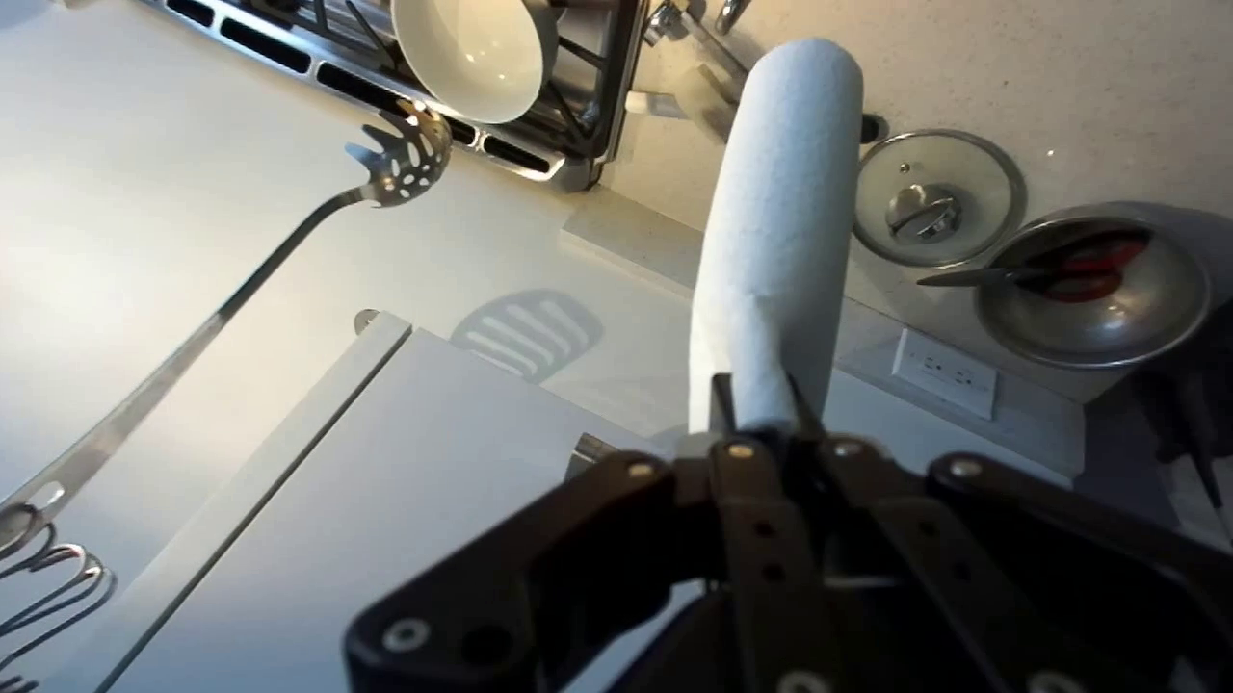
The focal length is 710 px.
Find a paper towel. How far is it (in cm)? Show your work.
Position in the image: (768, 295)
Opposite edges: (706, 228), (847, 248)
Span in the image = √((847 − 706)² + (248 − 228)²) = 142 px
Physical span ≈ 3.8 cm
Depth = focal length × physical span / span in the image = 710 × 3.8 / 142 = 19.0 cm
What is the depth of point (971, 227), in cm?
74.7
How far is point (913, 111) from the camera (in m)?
0.70
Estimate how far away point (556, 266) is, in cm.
85.3
